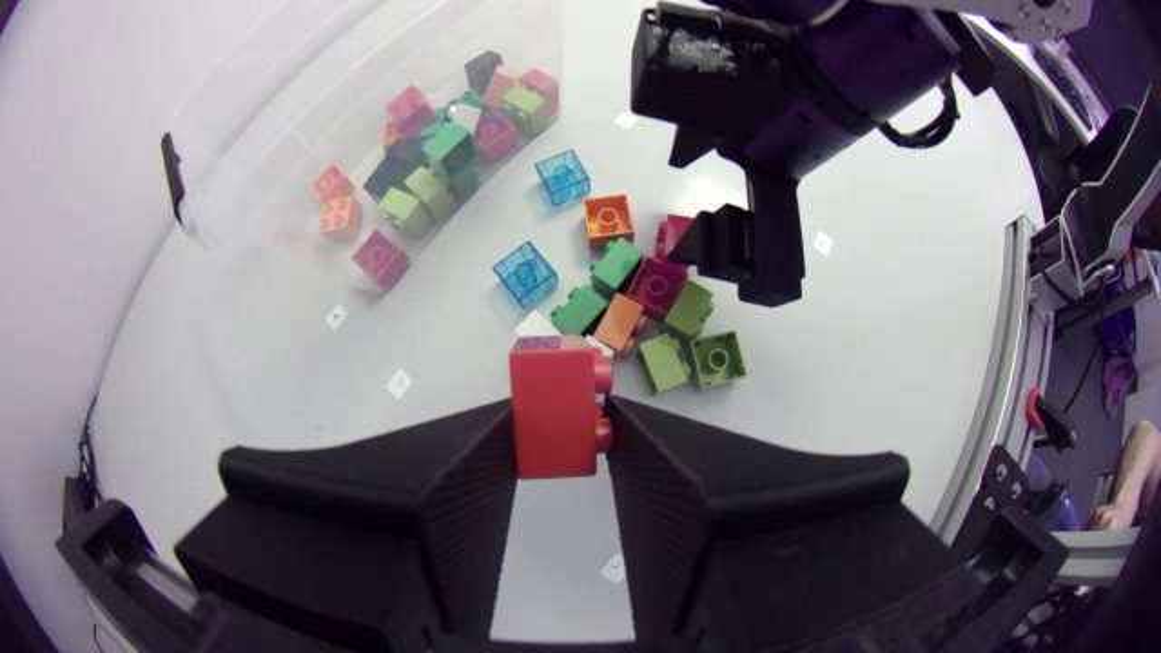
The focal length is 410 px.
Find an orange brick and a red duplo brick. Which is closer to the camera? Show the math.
Orange brick: pixel (606, 209), depth: about 28.0 cm
Red duplo brick: pixel (557, 370), depth: about 9.4 cm
Compare the depths: 9.4 < 28.0
Answer: red duplo brick
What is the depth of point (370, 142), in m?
0.192
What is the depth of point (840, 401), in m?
0.240
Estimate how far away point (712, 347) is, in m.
0.254
